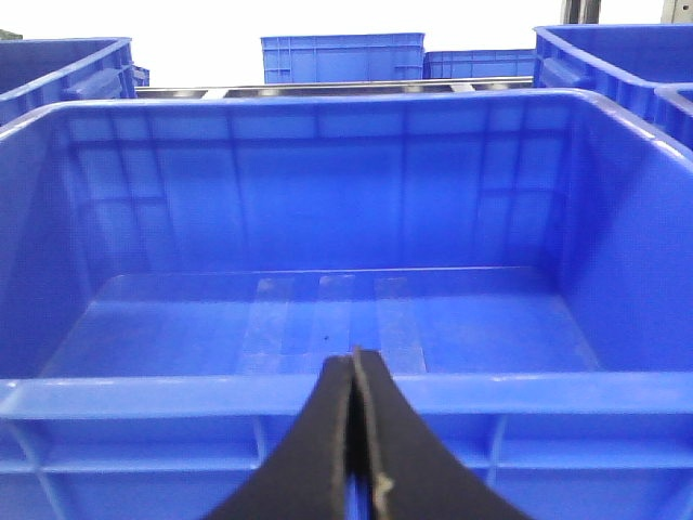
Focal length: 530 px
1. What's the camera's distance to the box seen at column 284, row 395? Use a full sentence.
The range from the camera to the box seen at column 284, row 395 is 5.7 in.
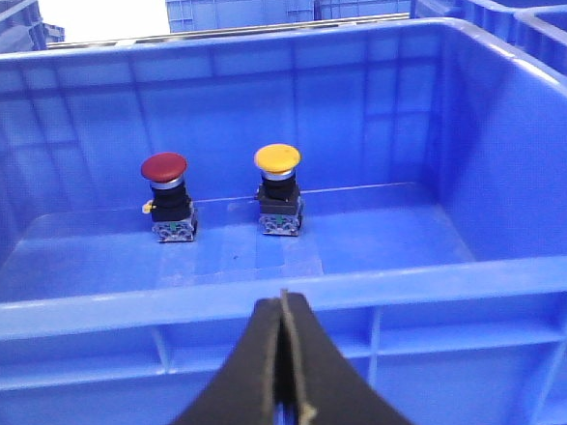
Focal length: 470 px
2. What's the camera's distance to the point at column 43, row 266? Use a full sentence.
The range from the camera to the point at column 43, row 266 is 16.0 in.
